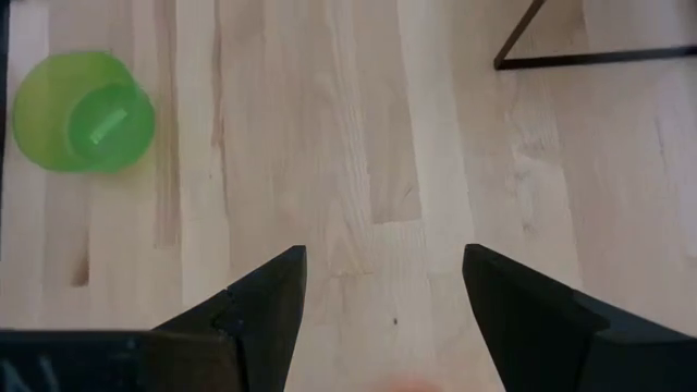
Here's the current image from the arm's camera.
The alignment correction needed for the green bowl at (83, 112) in the gripper's frame is 28 centimetres to the left and 1 centimetre up.
Only counting the approach direction, the green bowl at (83, 112) is forward of the fingertip plane by 27 centimetres.
